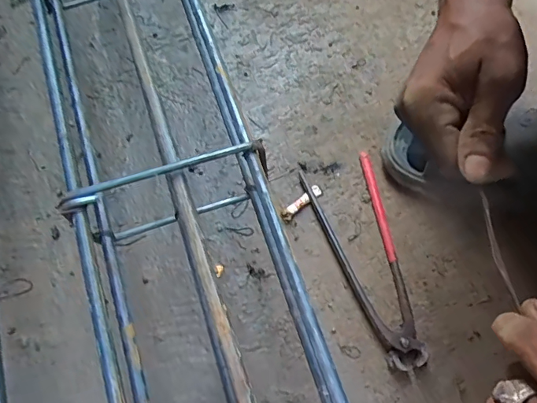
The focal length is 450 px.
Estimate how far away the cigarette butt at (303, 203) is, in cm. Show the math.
Opposite edges: (282, 219), (320, 188)
Physical span ~ 4.9 cm
Span in the image = sqrt((320 - 282)**2 + (219 - 188)**2) = 49 px
Distance from the camera = focal length * physical span / span in the image = 450 * 4.9 / 49 = 45.0 cm
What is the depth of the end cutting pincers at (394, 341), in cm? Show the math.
Opposite edges: (360, 155), (422, 366)
Physical span ~ 21.3 cm
Span in the image = sqrt((422 - 360)**2 + (366 - 155)**2) = 220 px
Distance from the camera = focal length * physical span / span in the image = 450 * 21.3 / 220 = 43.6 cm
